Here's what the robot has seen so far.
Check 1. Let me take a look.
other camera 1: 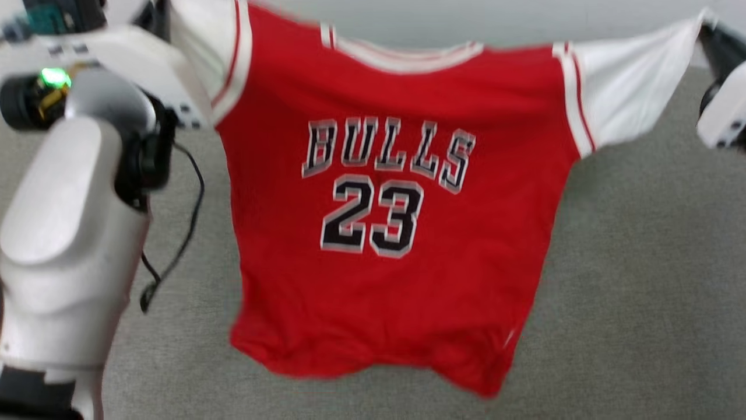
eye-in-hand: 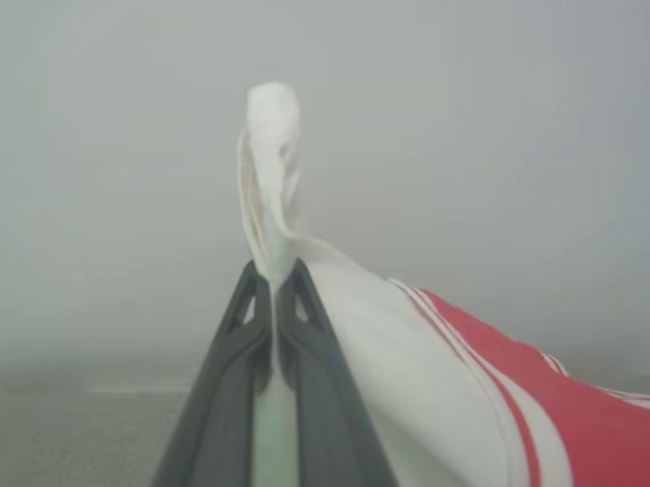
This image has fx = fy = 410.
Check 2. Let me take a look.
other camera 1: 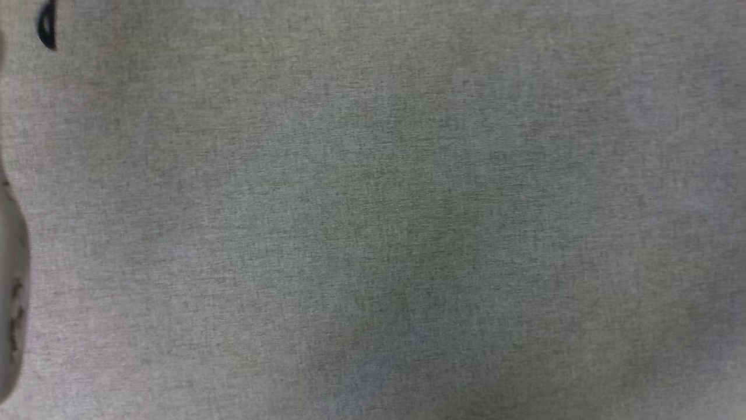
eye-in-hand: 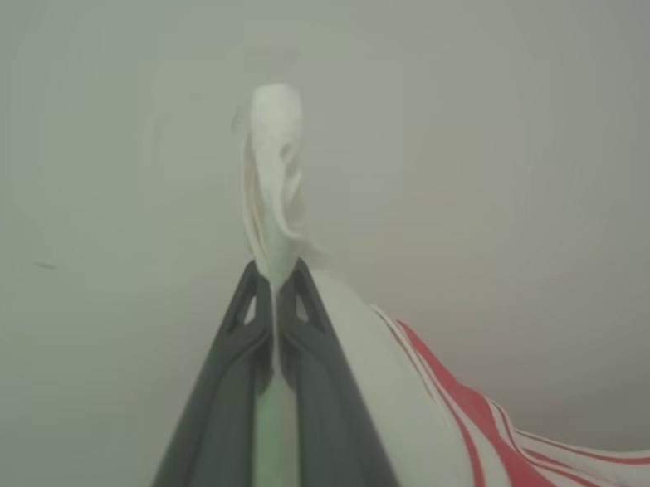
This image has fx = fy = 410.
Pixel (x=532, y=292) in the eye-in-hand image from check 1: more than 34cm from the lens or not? Yes.
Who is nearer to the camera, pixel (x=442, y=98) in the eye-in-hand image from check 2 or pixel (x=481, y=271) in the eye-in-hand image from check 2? Pixel (x=442, y=98) in the eye-in-hand image from check 2.
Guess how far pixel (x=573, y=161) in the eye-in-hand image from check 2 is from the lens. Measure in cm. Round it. It's roughly 23cm from the lens.
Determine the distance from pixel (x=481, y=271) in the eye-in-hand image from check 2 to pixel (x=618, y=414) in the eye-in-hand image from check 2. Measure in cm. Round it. Somewhere around 17cm.
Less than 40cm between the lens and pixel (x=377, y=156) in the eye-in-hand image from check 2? Yes.
